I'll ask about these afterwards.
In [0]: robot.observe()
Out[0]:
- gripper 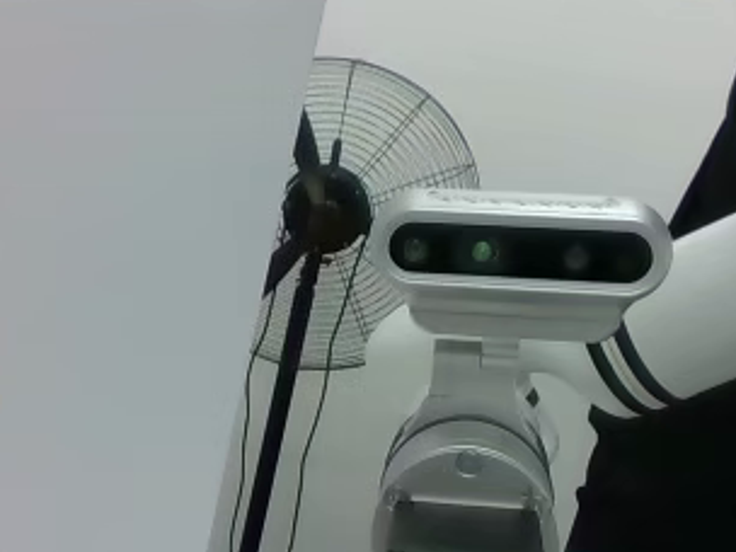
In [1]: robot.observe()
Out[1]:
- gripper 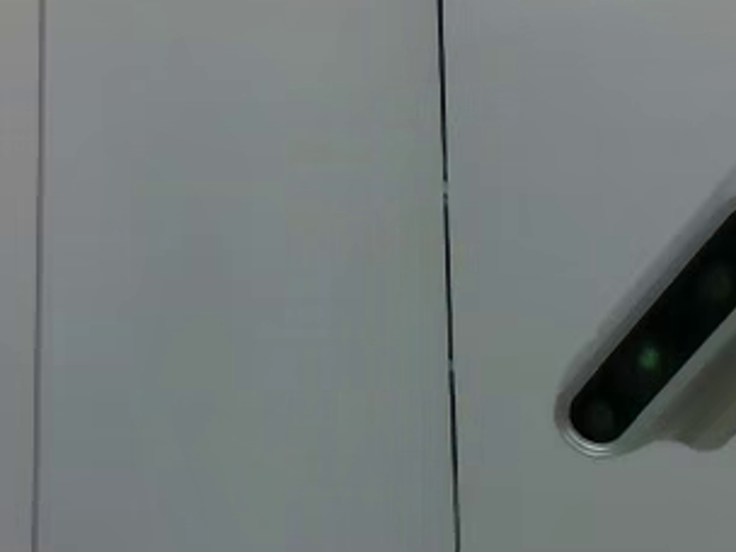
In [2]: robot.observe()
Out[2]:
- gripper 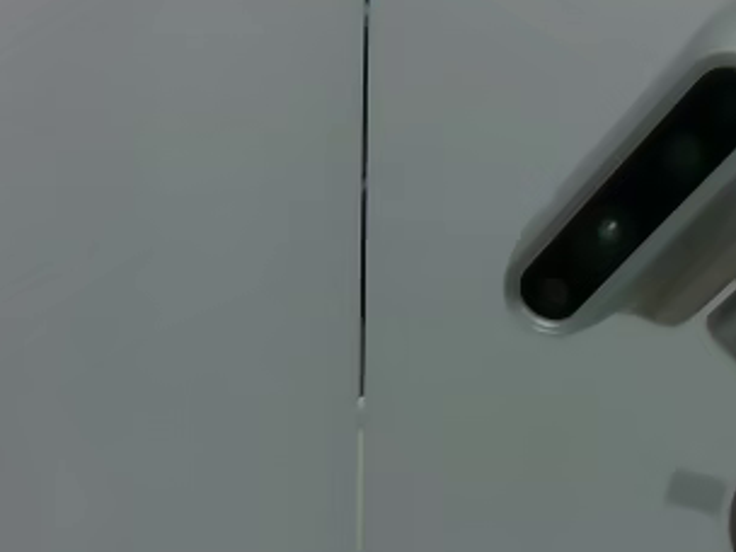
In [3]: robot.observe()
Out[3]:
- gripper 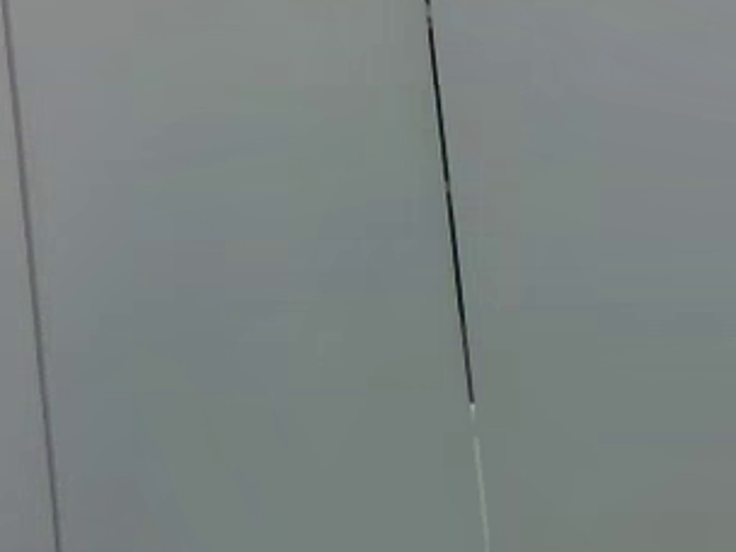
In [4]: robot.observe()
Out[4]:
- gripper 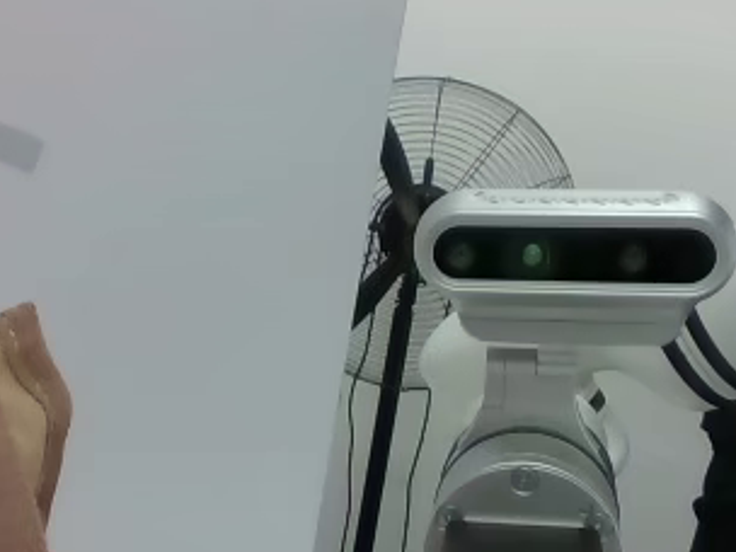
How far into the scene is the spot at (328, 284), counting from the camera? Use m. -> 0.837
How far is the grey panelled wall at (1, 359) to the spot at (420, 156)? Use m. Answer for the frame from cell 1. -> 0.371
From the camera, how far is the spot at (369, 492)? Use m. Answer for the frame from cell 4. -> 2.313
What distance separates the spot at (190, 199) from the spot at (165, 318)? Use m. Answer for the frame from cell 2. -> 0.063
